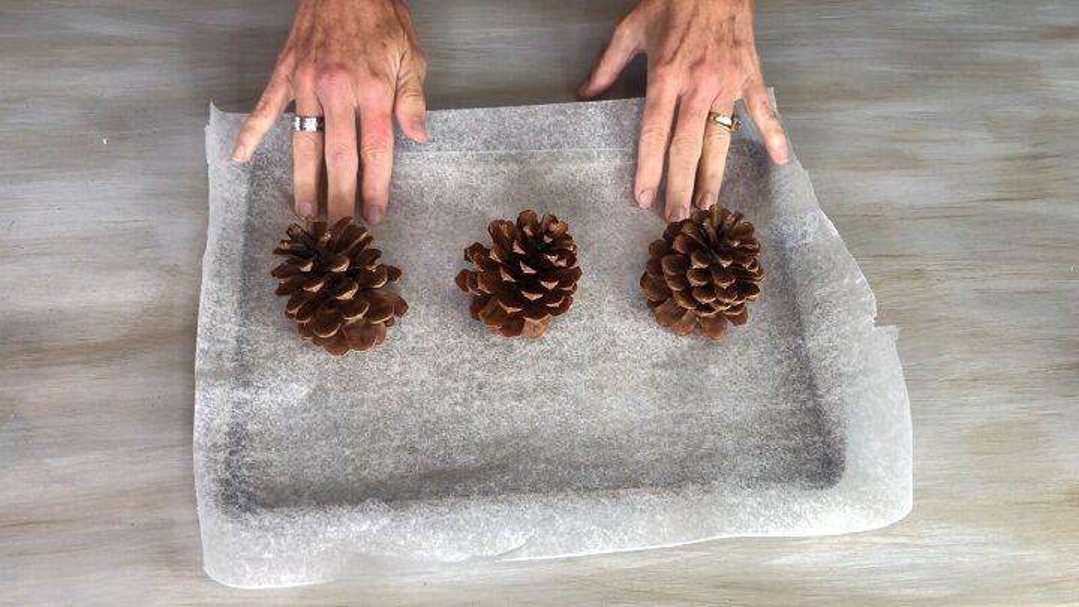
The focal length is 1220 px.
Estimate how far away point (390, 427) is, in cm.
74.5
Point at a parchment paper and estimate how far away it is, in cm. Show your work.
Pixel: (537, 400)
Endpoints: (201, 376), (896, 364)
Apparent span = √((896 − 201)² + (376 − 364)²) = 695 px
Physical span ≈ 42.9 cm
Depth = focal length × physical span ÷ apparent span = 1220 × 42.9 ÷ 695 = 75.3 cm
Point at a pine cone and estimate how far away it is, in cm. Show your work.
Pixel: (337, 287)
Endpoints: (294, 224), (375, 345)
Apparent span = √((375 − 294)² + (345 − 224)²) = 146 px
Physical span ≈ 8.8 cm
Depth = focal length × physical span ÷ apparent span = 1220 × 8.8 ÷ 146 = 73.5 cm
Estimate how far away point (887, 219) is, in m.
0.824
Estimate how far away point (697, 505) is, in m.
0.726
